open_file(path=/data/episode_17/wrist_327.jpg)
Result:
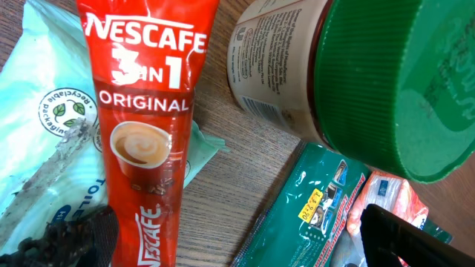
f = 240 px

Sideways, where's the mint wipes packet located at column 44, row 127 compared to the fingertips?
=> left by 0.069 metres
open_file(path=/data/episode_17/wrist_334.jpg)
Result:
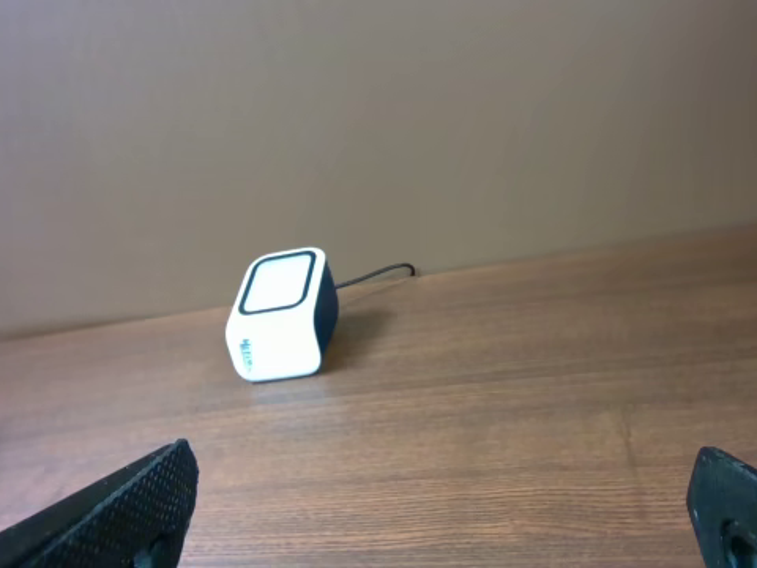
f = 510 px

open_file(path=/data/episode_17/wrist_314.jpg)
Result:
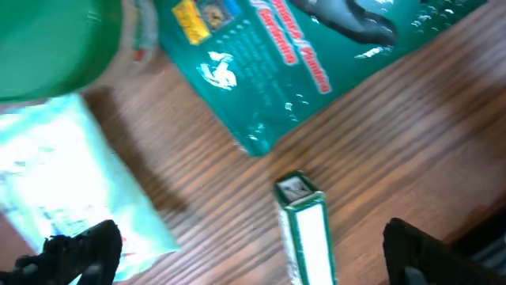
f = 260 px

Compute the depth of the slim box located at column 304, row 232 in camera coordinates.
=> 0.170 metres
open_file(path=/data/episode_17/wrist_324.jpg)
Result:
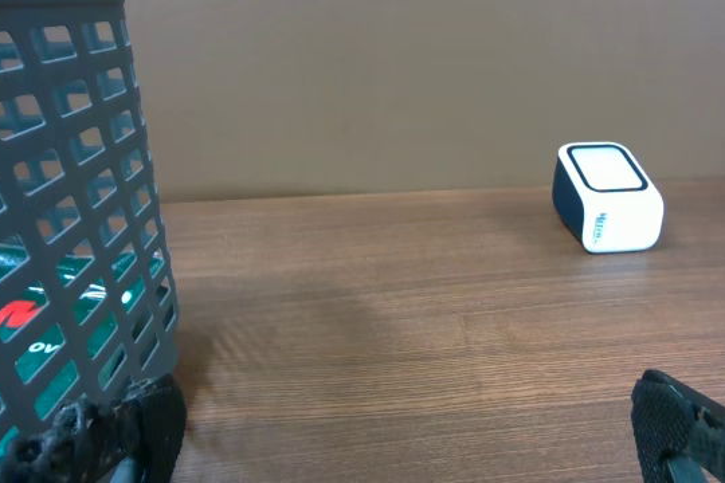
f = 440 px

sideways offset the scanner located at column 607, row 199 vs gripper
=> right by 0.204 metres
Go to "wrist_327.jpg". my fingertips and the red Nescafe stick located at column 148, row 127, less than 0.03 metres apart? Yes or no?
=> no
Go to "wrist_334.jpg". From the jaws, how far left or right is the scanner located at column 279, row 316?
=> left by 0.154 metres
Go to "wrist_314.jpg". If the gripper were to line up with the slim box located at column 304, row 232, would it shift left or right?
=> right
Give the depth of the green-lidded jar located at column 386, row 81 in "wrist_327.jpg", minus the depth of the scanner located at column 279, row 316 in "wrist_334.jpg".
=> -0.421 metres
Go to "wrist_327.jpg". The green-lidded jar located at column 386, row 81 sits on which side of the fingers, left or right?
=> right
